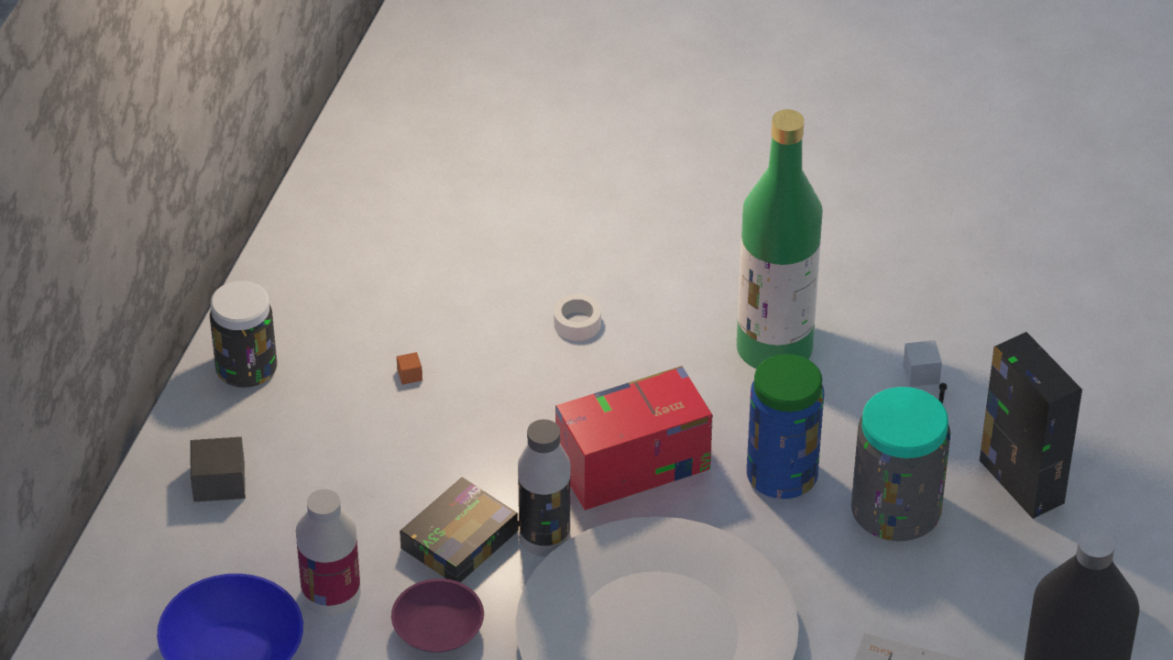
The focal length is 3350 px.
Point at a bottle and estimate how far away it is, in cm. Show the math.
Position in the image: (543, 490)
Opposite edges: (518, 487), (570, 487)
Apparent span = 570 - 518 = 52 px
True span ≈ 4.8 cm
Depth = focal length × true span / apparent span = 3350 × 4.8 / 52 = 309.2 cm
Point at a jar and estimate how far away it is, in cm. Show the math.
Position in the image: (901, 464)
Opposite edges: (894, 540), (908, 387)
Apparent span = √((908 - 894)² + (540 - 387)²) = 154 px
True span ≈ 14.8 cm
Depth = focal length × true span / apparent span = 3350 × 14.8 / 154 = 321.9 cm
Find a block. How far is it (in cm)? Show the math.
Position in the image: (217, 469)
Opposite edges: (215, 438), (219, 499)
Apparent span = √((219 - 215)² + (499 - 438)²) = 61 px
True span ≈ 5.8 cm
Depth = focal length × true span / apparent span = 3350 × 5.8 / 61 = 318.5 cm
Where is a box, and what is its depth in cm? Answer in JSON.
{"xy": [1030, 424], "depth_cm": 308.9}
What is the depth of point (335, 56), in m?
3.637
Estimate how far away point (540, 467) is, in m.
3.044
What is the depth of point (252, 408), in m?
3.255
